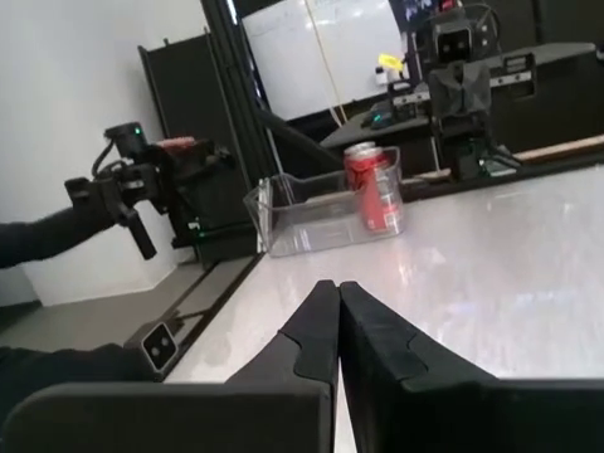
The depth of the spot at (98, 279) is 3.2 m.
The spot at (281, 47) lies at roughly 3.0 m from the camera.
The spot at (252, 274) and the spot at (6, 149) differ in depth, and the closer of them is the spot at (252, 274).
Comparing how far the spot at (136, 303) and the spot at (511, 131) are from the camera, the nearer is the spot at (511, 131).
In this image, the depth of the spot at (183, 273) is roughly 3.2 m.
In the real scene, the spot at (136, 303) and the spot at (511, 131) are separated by 2.7 m, point to point.
